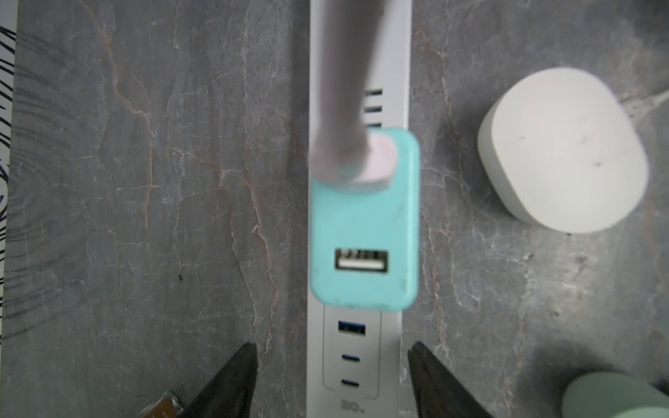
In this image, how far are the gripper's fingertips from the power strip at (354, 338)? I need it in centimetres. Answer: About 1.3 centimeters
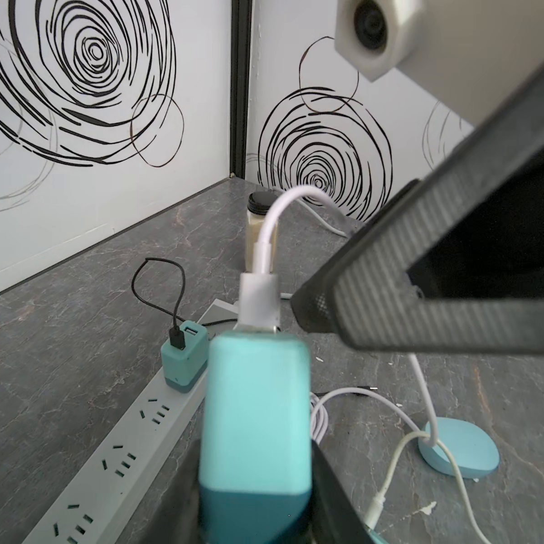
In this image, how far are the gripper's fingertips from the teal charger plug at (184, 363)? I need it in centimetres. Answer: About 16.4 centimeters
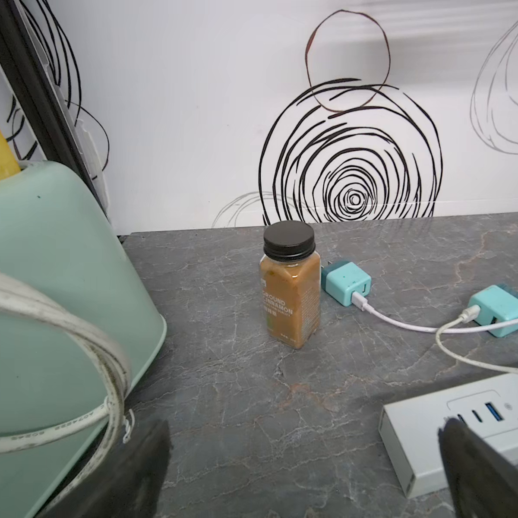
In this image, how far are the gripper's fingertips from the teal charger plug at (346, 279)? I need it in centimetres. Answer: About 23.1 centimeters
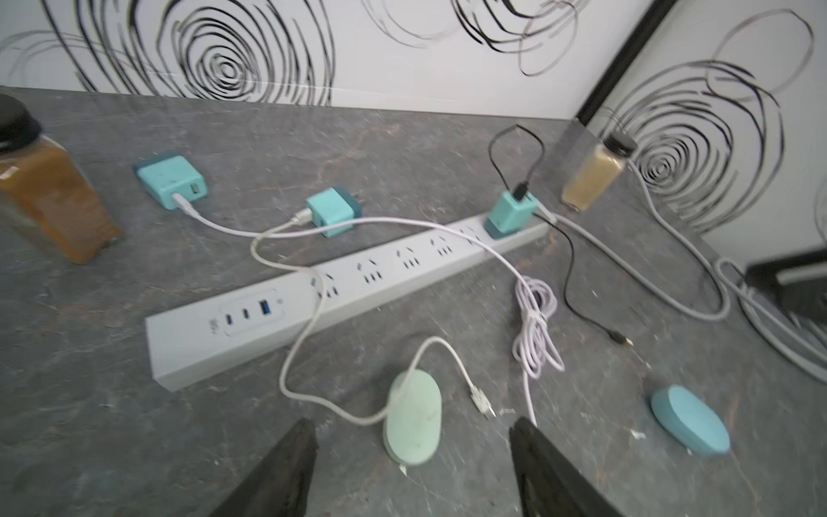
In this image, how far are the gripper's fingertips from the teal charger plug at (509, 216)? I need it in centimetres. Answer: About 24.5 centimeters
